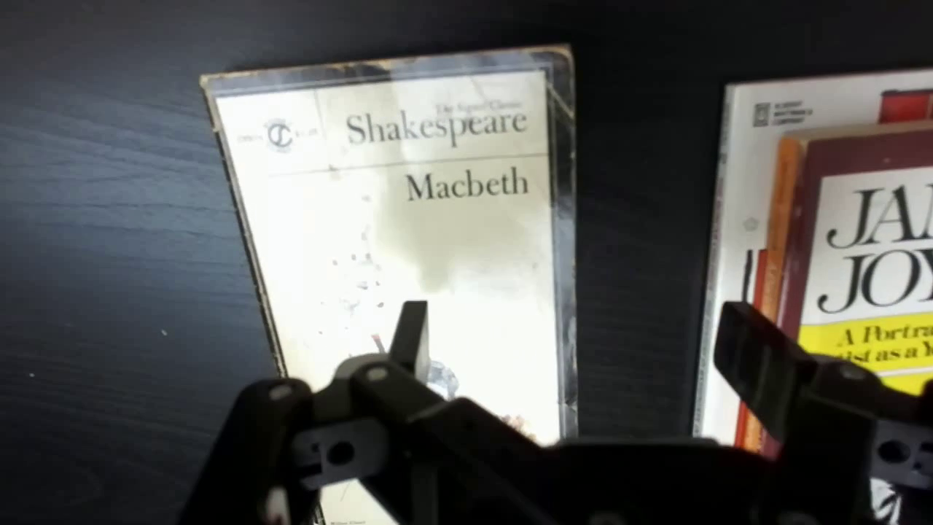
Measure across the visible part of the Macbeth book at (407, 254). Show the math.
Real size ~ 11.3 cm
Edges: (253, 267), (574, 242)
Apparent size = sqrt((574 - 253)**2 + (267 - 242)**2) = 322 px
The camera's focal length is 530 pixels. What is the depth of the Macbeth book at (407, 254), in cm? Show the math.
Distance from the camera = focal length * real size / apparent size = 530 * 11.3 / 322 = 18.6 cm
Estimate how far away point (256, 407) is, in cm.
10.1
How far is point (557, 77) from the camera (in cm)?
16.8
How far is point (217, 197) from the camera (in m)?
0.184
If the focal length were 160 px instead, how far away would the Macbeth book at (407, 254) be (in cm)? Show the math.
Distance from the camera = focal length * real size / apparent size = 160 * 11.3 / 322 = 5.6 cm
